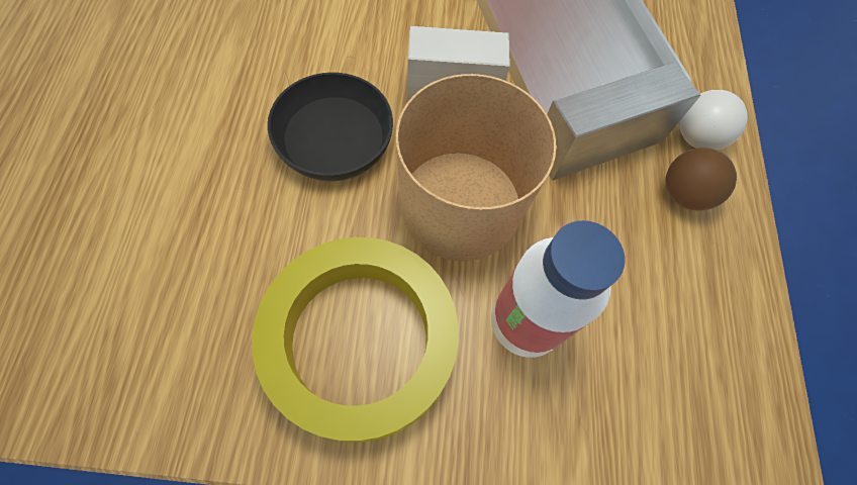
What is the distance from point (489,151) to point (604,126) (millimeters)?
72
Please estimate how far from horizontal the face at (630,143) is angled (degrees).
90
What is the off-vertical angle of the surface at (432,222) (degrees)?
2
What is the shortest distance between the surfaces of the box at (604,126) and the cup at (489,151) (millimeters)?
24
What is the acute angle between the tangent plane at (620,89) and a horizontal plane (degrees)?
0
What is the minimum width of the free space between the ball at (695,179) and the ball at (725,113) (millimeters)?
10
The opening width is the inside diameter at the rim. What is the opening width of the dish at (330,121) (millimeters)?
76
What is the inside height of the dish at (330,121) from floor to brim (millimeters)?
17
